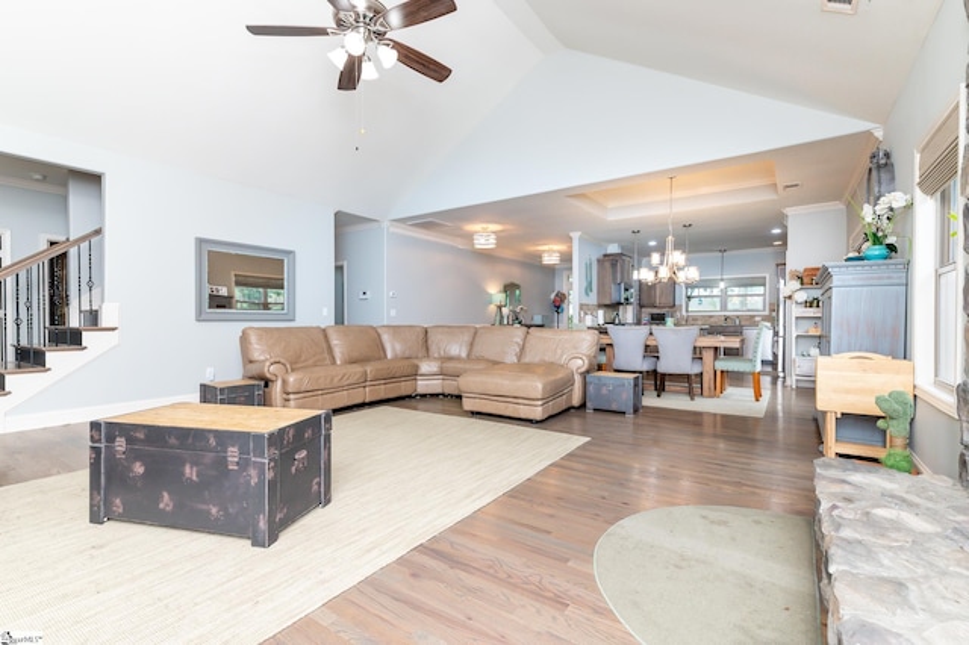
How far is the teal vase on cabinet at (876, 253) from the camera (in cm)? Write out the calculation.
Opposite edges: (861, 253), (890, 251)
Real size ≈ 20.4 cm
Apparent size = sqrt((890 - 861)^2 + (253 - 251)^2) = 29 px
Focal length ≈ 450 px
Depth = focal length * real size / apparent size = 450 * 20.4 / 29 = 316.6 cm
